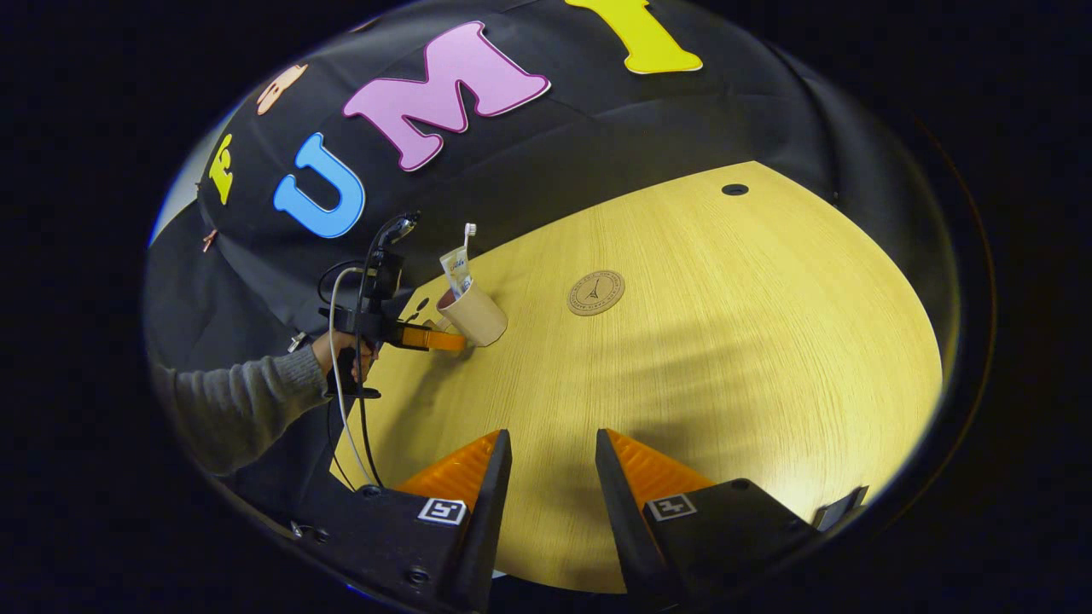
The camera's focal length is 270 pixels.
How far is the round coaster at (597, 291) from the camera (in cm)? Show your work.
True size ≈ 9.2 cm
Opposite edges: (568, 306), (623, 279)
Apparent size = √((623 − 568)² + (306 − 279)²) = 61 px
Distance = focal length × true size ÷ apparent size = 270 × 9.2 ÷ 61 = 40.7 cm
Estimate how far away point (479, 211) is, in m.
0.60
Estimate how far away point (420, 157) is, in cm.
44.7
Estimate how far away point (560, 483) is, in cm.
22.0
